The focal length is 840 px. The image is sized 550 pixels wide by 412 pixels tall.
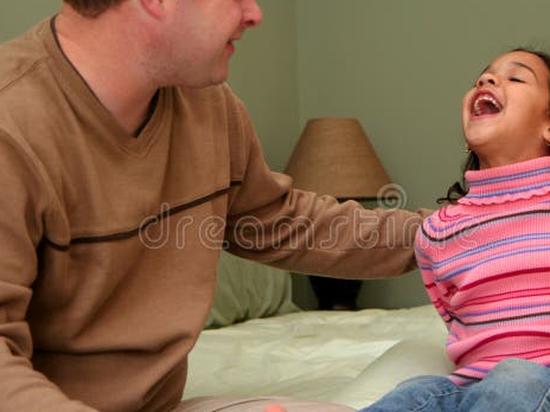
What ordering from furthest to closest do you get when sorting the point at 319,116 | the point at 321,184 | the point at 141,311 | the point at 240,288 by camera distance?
the point at 319,116
the point at 321,184
the point at 240,288
the point at 141,311

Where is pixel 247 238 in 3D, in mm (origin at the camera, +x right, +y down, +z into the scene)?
(-48, 57, 1474)

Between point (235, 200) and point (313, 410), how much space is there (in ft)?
1.39

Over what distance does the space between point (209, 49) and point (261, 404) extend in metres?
0.50

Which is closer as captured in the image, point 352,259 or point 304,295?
point 352,259

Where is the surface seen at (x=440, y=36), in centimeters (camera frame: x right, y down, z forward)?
(65, -67, 330)

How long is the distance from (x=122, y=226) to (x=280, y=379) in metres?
0.73

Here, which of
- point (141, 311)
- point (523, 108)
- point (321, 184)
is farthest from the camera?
point (321, 184)

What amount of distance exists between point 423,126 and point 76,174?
2.46m

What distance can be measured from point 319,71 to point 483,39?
0.74 m

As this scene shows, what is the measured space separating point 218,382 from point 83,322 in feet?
2.19

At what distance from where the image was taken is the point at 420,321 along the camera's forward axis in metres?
2.24

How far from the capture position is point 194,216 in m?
1.24

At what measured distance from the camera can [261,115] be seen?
335cm

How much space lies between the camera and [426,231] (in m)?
1.42

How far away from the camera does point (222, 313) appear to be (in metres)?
2.35

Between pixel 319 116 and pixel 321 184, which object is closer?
pixel 321 184

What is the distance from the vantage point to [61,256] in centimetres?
103

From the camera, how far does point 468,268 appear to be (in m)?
1.33

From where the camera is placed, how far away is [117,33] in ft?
3.65

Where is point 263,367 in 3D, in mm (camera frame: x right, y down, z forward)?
(-24, 349, 1812)

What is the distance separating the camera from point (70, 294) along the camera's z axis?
1.07 meters

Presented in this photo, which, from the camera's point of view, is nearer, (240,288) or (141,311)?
(141,311)
